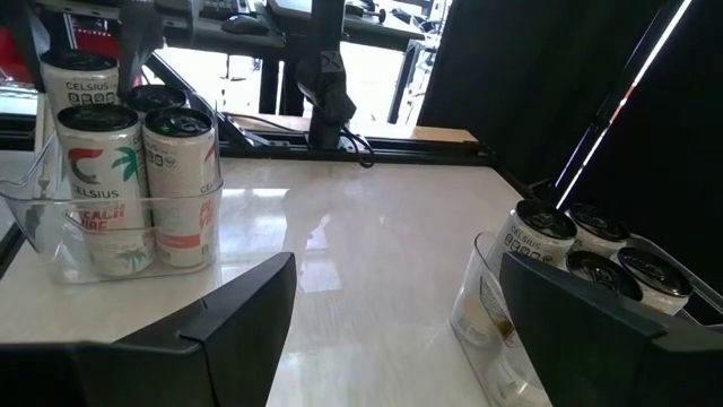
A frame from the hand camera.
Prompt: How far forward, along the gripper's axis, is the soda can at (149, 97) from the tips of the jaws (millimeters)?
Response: 255

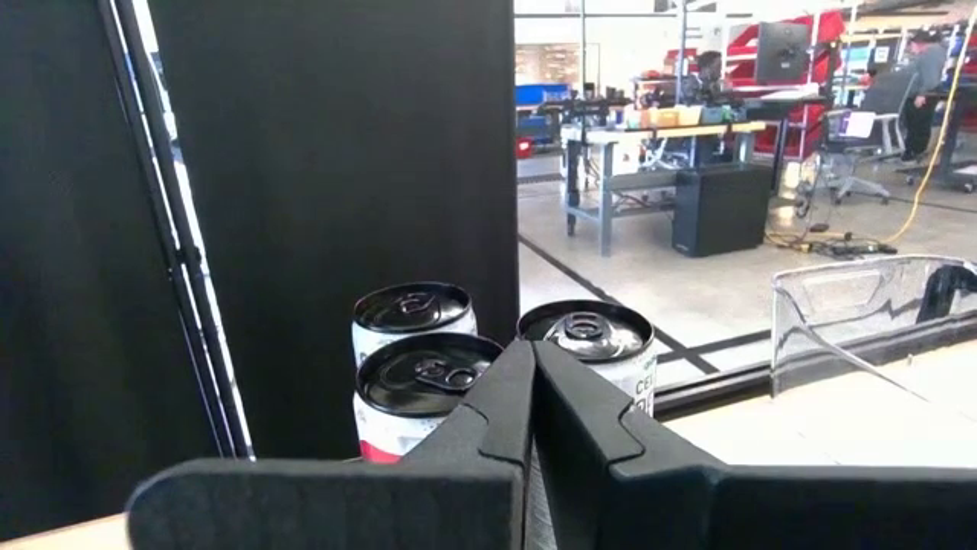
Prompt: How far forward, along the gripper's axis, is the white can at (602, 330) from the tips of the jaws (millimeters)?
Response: 84

